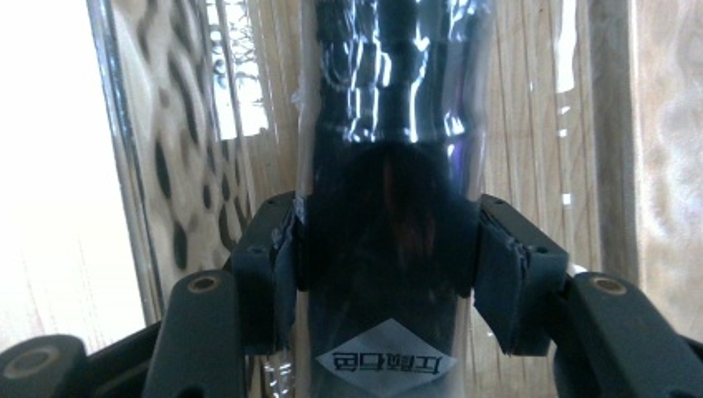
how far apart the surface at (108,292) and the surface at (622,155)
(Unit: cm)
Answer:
20.6 centimeters
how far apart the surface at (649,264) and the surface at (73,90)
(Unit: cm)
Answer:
22.8 centimeters
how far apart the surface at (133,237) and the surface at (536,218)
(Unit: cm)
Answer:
15.5 centimeters
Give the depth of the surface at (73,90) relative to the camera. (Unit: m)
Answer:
0.130 meters
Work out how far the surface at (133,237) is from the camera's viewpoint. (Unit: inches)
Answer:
5.4 inches
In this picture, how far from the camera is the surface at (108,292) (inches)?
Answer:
5.5 inches
